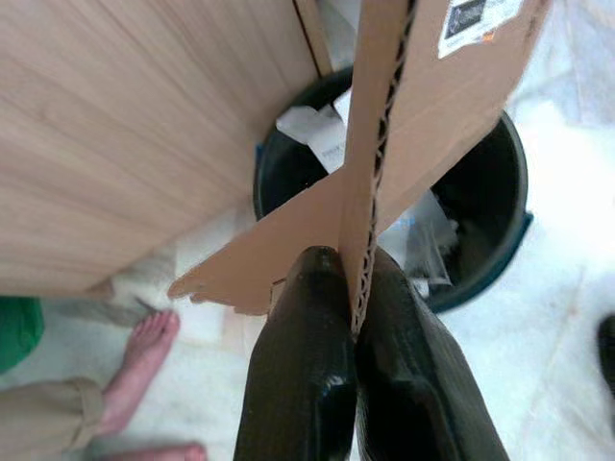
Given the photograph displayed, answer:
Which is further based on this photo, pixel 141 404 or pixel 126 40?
pixel 141 404

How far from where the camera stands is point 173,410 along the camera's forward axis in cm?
70.5

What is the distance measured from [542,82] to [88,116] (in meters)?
0.66

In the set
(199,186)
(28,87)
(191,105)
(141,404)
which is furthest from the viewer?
(141,404)

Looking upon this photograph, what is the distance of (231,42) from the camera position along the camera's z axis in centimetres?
32.4

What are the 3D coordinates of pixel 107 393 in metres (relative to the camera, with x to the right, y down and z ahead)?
(-0.353, 0.283, 0.670)

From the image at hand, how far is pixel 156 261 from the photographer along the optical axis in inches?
29.74

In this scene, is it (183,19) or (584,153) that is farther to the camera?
(584,153)

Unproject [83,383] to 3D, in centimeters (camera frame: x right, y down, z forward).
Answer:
(-37.8, 25.5, 64.2)

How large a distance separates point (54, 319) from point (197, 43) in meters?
0.79

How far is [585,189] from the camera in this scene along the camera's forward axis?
58.6cm

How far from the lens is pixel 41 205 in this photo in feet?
1.26

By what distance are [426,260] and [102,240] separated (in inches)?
17.04

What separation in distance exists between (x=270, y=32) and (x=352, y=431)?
345 mm

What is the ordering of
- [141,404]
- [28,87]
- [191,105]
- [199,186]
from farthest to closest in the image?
[141,404], [199,186], [191,105], [28,87]

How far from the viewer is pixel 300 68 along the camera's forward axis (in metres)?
0.40

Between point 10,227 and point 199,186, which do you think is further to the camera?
point 199,186

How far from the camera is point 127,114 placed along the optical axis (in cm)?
33.5

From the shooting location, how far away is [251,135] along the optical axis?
462 mm

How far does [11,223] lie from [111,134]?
15.0cm

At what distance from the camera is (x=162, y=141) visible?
0.39 metres

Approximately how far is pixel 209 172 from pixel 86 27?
242 millimetres

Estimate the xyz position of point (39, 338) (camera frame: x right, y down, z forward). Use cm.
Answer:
(-59.5, 23.8, 85.0)
